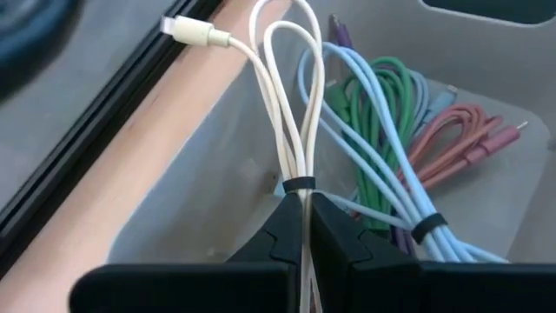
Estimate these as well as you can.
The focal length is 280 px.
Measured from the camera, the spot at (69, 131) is 243 mm away.
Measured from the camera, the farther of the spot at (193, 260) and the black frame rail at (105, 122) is the black frame rail at (105, 122).
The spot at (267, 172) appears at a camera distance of 187 mm.
